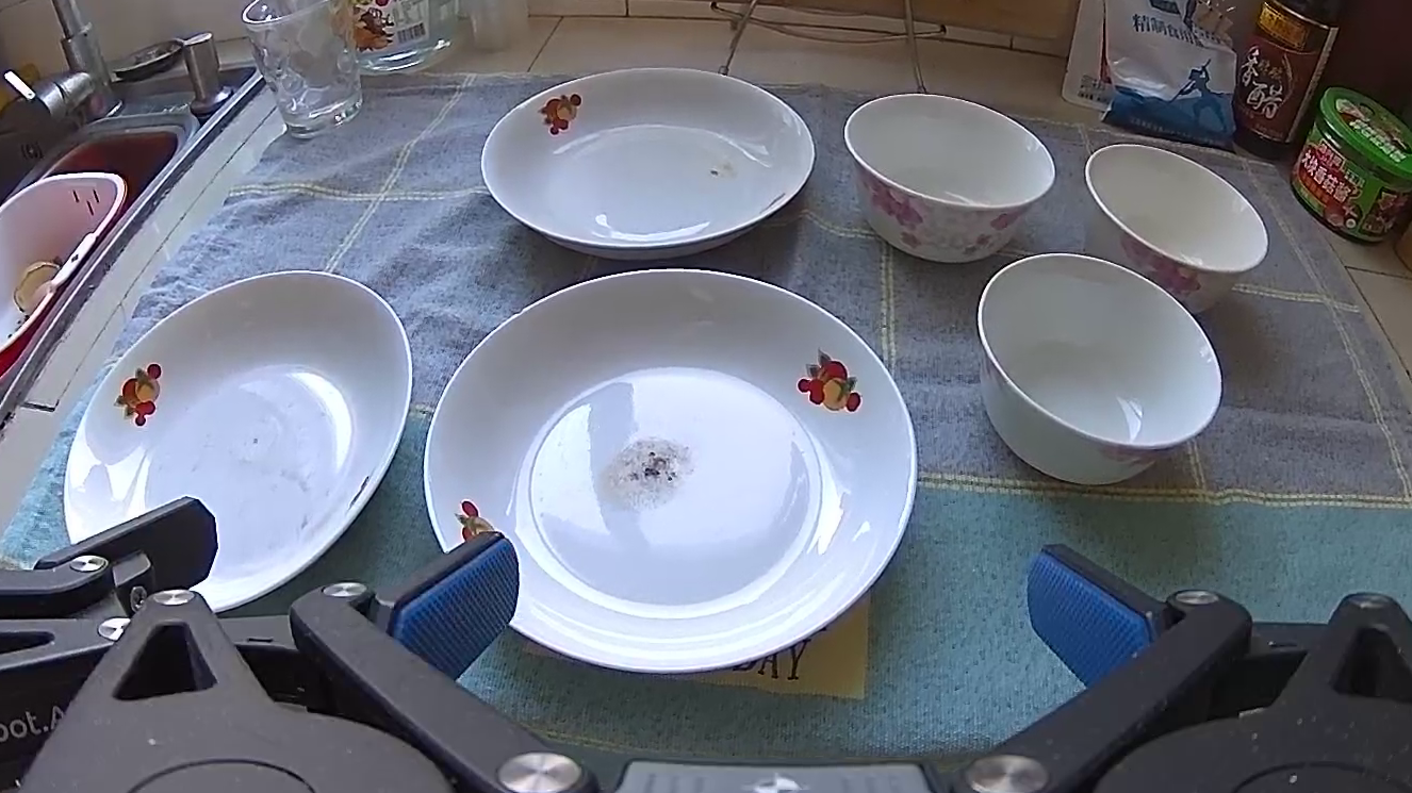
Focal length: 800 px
Prompt: Is the white plate at (699, 494) small enough across to fit a 0.4 metres opening? True or false?
Response: true

Prompt: please estimate depth for the white plate at (699, 494)
Response: ~0.302 metres

Prompt: Using depth, how far is the large plate at (628, 162) from the green-lidded jar at (1362, 162)?
Response: ~0.511 metres

